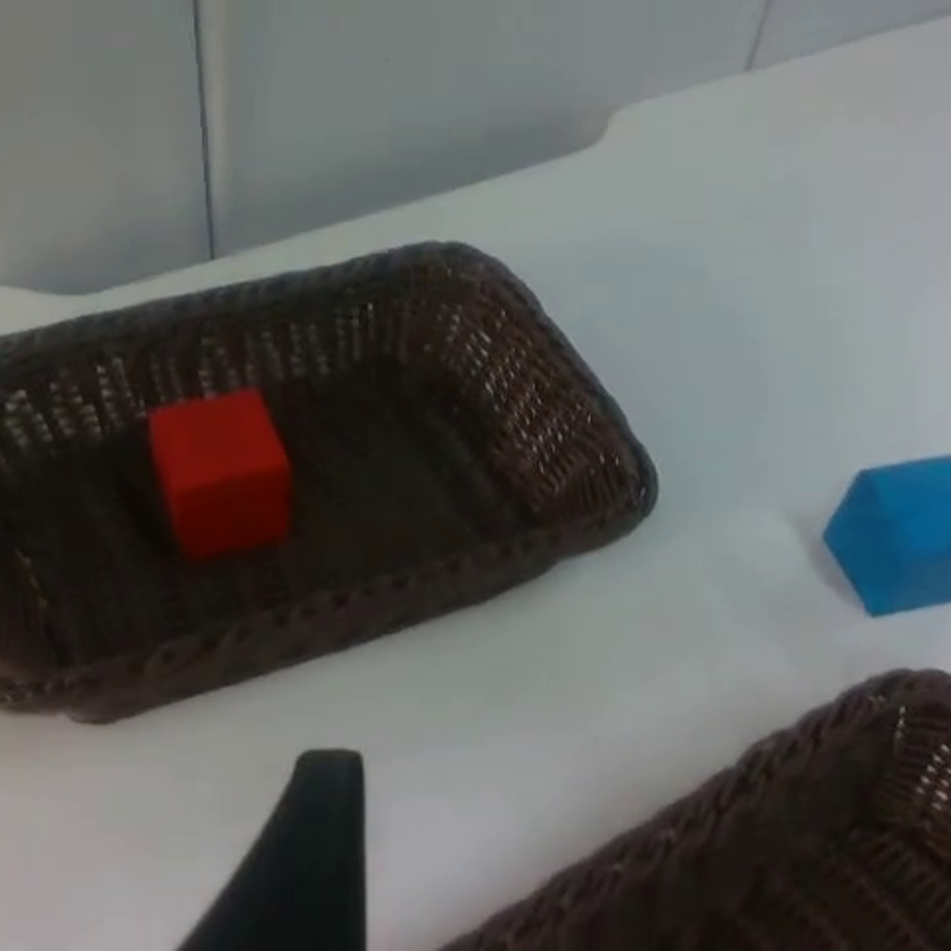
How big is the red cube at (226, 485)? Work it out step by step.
Real span ~ 6.5 cm
Endpoints: (207, 400), (241, 547)
Span in pixels = sqrt((241 - 207)**2 + (547 - 400)**2) = 151 px
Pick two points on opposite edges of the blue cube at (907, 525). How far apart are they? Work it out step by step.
Real span ~ 6.6 cm
Endpoints: (895, 464), (924, 606)
Span in pixels = sqrt((924 - 895)**2 + (606 - 464)**2) = 145 px
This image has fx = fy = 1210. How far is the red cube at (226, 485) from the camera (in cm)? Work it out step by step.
Distance from the camera = focal length * real span / span in pixels = 1210 * 6.5 / 151 = 52.1 cm
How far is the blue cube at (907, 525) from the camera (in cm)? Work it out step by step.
Distance from the camera = focal length * real span / span in pixels = 1210 * 6.6 / 145 = 55.1 cm
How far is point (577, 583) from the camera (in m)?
0.56
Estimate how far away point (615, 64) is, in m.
0.77
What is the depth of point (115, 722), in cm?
49.5
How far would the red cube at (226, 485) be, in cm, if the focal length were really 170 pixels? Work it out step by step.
Distance from the camera = focal length * real span / span in pixels = 170 * 6.5 / 151 = 7.3 cm
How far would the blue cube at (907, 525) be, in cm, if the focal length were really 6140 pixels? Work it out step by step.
Distance from the camera = focal length * real span / span in pixels = 6140 * 6.6 / 145 = 279.5 cm
